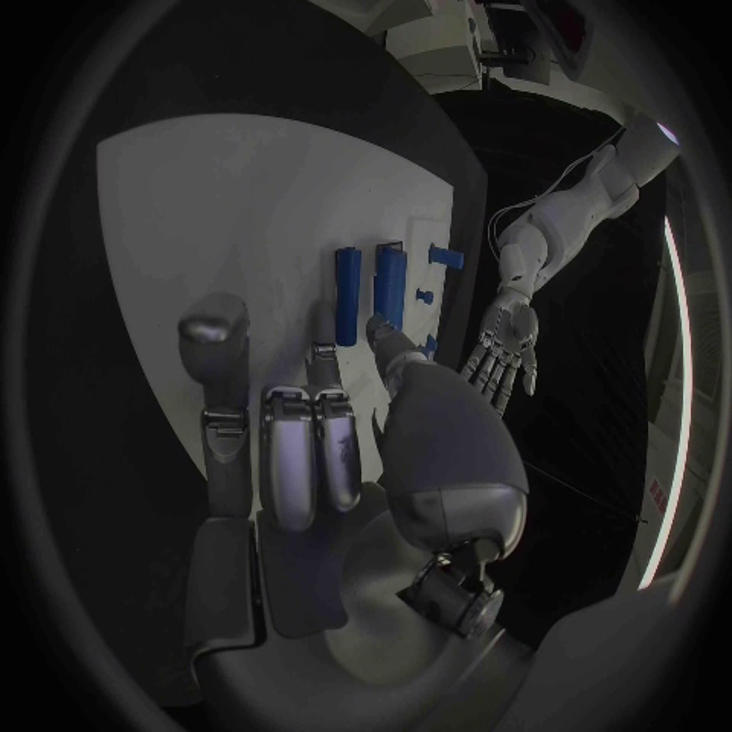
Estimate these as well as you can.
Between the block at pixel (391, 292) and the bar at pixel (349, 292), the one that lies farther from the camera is the block.
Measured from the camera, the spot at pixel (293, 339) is 129 mm away.
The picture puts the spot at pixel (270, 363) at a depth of 120 mm.
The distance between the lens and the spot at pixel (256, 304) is 102 mm.
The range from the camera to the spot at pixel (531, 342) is 260 mm.
